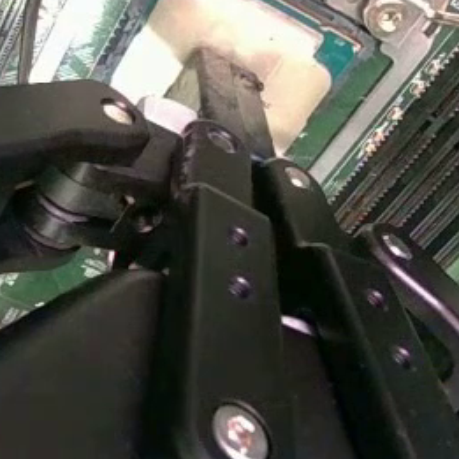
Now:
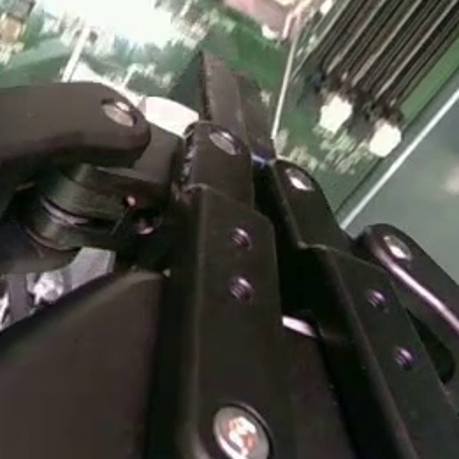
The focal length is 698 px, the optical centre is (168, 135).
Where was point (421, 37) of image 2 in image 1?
hidden
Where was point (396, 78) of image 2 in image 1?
hidden
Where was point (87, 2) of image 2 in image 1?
out of view
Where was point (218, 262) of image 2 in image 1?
on the gripper
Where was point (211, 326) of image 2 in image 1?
on the gripper
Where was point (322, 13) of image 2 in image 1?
hidden
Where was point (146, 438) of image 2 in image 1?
on the gripper
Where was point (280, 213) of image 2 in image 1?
on the gripper
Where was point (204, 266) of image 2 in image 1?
on the gripper
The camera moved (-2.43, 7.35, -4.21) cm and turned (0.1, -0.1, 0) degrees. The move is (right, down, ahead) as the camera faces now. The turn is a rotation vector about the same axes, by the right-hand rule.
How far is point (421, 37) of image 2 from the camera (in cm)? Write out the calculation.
Same point in image 1: hidden, so can't triangulate
Depth ≈ 23.5 cm
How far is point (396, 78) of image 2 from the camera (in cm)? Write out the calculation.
Same point in image 1: hidden, so can't triangulate
Depth ≈ 24.2 cm
